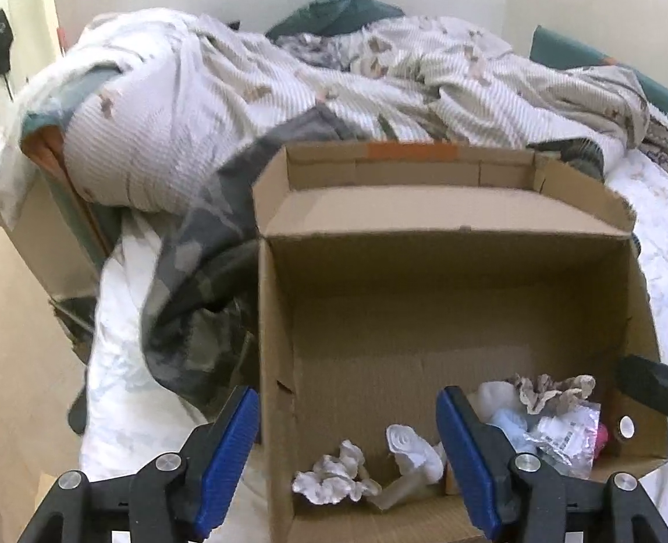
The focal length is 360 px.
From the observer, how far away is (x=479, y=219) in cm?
22.9

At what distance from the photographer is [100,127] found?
342 mm

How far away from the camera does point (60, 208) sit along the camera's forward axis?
15.72 inches

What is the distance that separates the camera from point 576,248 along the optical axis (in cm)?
22.9

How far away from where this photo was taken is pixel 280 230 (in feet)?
0.71

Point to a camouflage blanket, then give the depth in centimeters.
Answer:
(200,297), 29.0 centimeters

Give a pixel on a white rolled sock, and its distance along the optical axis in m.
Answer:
[412, 453], 0.202 m

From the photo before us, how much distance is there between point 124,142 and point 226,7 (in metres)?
1.22

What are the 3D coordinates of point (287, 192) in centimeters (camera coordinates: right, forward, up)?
(-4.5, 33.7, 7.6)

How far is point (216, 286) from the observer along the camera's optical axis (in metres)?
0.30

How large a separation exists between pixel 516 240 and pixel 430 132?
307mm

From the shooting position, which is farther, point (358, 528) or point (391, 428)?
point (391, 428)

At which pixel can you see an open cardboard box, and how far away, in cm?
(466, 262), 25.1 cm

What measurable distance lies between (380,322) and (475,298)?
0.291ft

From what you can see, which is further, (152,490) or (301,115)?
(301,115)

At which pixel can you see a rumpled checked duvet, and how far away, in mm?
[247,99], 465 mm

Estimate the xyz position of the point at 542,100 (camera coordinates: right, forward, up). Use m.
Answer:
(0.485, 0.677, 0.417)

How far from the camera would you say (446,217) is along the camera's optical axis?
0.23 metres

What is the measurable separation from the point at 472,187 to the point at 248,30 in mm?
1349

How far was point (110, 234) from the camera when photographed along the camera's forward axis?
0.45 metres

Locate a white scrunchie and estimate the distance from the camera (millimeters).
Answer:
[330, 479], 208 millimeters

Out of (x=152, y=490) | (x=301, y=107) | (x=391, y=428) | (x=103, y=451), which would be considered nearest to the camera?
(x=152, y=490)
